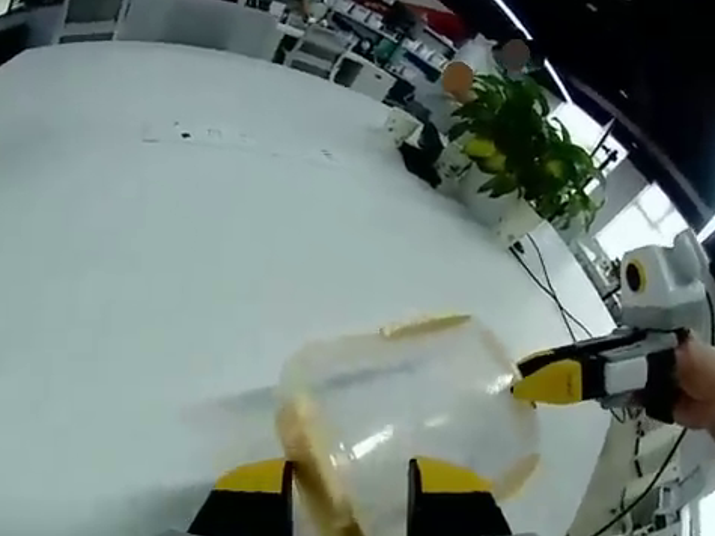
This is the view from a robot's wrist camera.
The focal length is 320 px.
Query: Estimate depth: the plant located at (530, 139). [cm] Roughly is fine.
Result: 51 centimetres
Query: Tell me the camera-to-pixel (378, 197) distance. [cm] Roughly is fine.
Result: 44 centimetres
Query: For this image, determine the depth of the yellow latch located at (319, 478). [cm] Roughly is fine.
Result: 9 centimetres
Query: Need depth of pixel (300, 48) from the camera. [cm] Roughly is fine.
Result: 228 centimetres
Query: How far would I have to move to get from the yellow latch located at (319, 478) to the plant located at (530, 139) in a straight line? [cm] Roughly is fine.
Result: 63 centimetres
